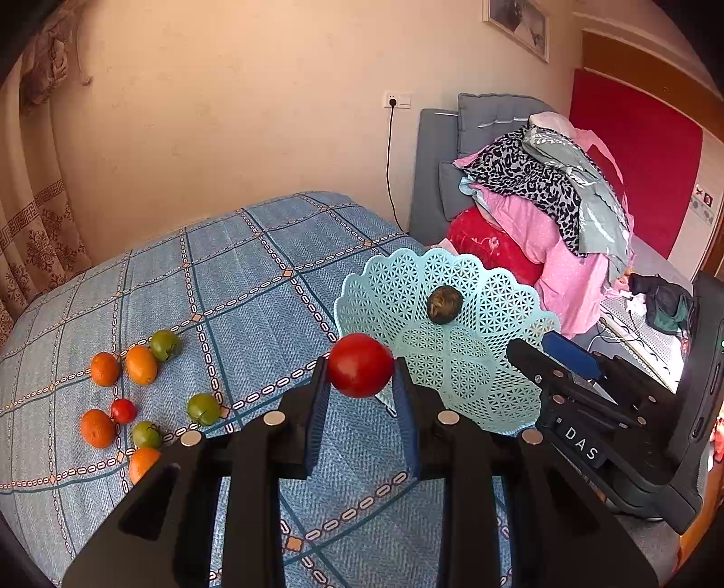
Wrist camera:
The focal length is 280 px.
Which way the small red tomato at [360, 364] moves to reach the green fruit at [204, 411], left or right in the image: left.
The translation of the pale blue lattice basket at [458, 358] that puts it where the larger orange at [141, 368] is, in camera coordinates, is 12.1 inches left, 0.4 inches down and 1.7 inches back.
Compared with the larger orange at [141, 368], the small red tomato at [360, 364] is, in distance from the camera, closer.
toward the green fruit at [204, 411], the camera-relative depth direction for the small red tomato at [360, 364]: farther
